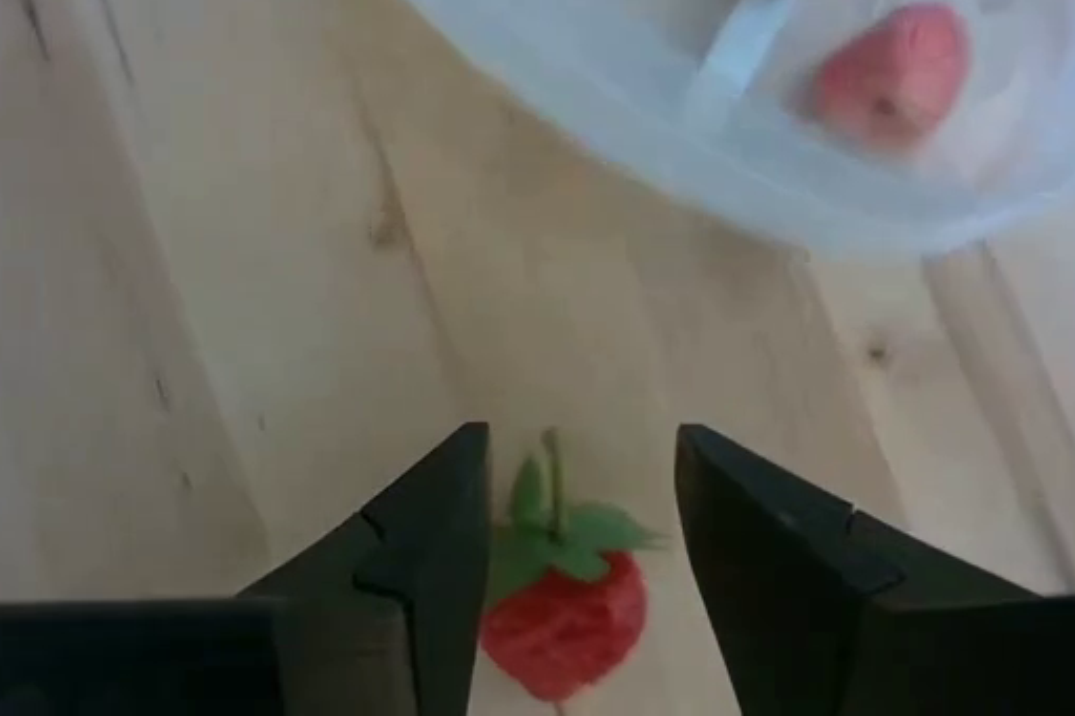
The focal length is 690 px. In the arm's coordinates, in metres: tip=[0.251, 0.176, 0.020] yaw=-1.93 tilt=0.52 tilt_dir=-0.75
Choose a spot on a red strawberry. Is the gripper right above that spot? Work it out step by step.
Red strawberry: at (567, 605)
Spot straight below the gripper: (545, 442)
Gap right in the image ≈ 0.000 m
Gap up in the image ≈ -0.029 m
Image right, in the arm's axes = (cos(yaw), sin(yaw)) = (cos(-1.93), sin(-1.93)) = (-0.352, -0.936)
Image up, in the arm's axes = (-sin(yaw), cos(yaw)) = (0.936, -0.352)
Move = gap right × image right + gap up × image up = 0.000 × (-0.352, -0.936) + (-0.029) × (0.936, -0.352) = (-0.027, 0.010) m
New position = tip + move = (0.251, 0.176) + (-0.027, 0.010) = (0.224, 0.186) m
Distance to move = √((-0.027)² + 0.010²) = 0.029 m
Lined up (within 0.02 m)? 0.029 ≥ 0.02, so no
